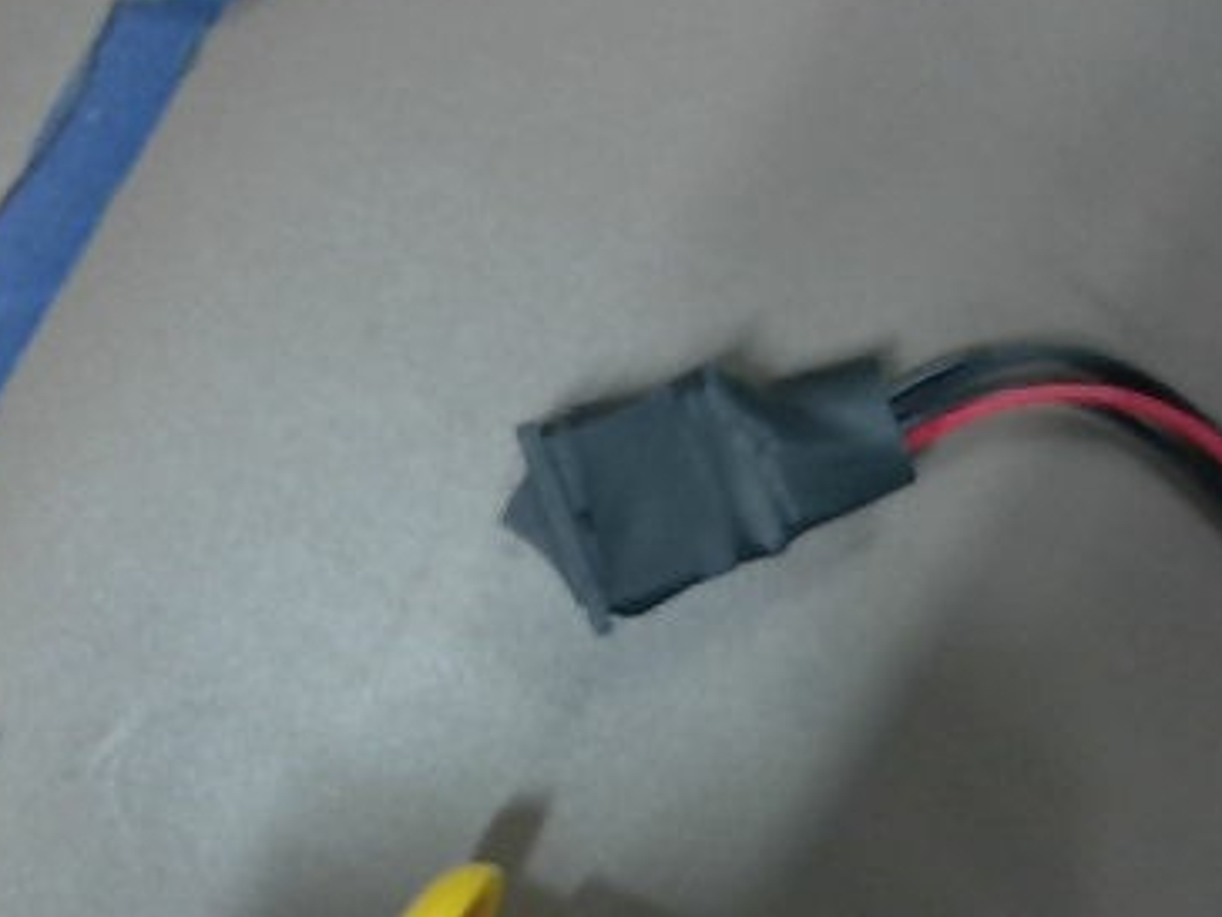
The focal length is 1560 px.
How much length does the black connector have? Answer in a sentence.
That's around 3.7cm.
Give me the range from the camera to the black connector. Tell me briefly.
Roughly 14.7cm from the viewpoint.
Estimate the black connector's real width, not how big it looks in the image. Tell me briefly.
Maybe 1.8cm.
